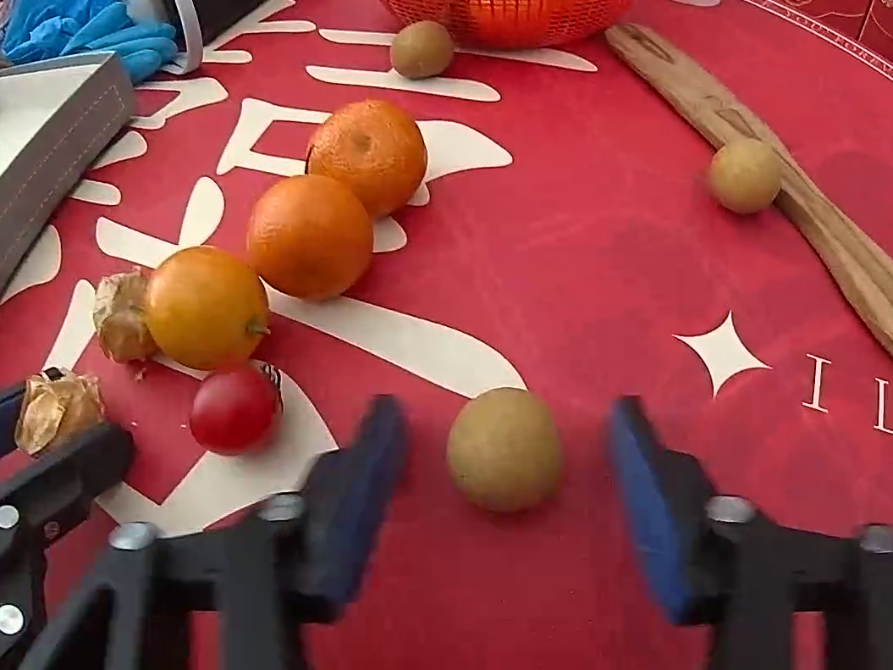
### Suppose the long wooden stick at <884, 296> stays put and the round yellow-brown fruit at <503, 454> gets nudged away from it. Seen from the camera, does the round yellow-brown fruit at <503, 454> slide right or left?
Left

### If the long wooden stick at <884, 296> is tapped gently on its right side as the camera sees it, so it shifts a bit, are the round yellow-brown fruit at <503, 454> and the long wooden stick at <884, 296> further apart or closer together afterwards?
Closer together

### If a banner gradually covered the image from the bottom up, which of the long wooden stick at <884, 296> or the round yellow-brown fruit at <503, 454> would be hidden first?
The round yellow-brown fruit

